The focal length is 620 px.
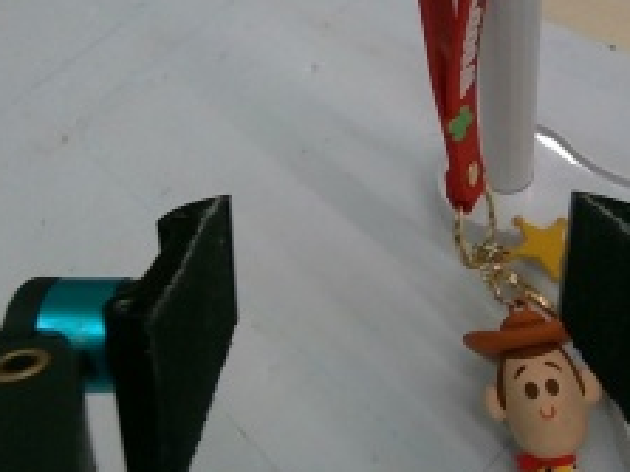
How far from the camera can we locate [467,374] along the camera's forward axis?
0.709 ft

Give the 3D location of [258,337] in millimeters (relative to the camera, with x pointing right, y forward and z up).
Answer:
(-22, 244, -40)

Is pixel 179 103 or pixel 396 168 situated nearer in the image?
pixel 396 168

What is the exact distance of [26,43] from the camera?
0.410 m

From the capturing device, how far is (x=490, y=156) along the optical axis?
0.232 metres

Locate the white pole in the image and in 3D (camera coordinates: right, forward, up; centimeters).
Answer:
(512,24), at (5.8, 17.7, 6.3)

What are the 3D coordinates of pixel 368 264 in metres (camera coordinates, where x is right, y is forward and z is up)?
(0.022, 0.250, -0.011)

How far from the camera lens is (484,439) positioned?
203mm

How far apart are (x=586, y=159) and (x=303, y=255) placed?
0.396ft

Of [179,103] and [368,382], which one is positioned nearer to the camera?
[368,382]

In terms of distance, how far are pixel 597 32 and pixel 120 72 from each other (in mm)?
268

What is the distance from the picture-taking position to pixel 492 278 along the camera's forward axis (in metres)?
0.212

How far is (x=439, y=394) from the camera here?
21.5cm

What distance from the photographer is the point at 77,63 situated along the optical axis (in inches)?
15.06

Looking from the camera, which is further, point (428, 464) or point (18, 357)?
point (428, 464)

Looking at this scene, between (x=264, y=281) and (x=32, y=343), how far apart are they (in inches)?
7.51

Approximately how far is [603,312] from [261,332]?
169mm

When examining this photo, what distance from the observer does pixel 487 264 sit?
214 millimetres
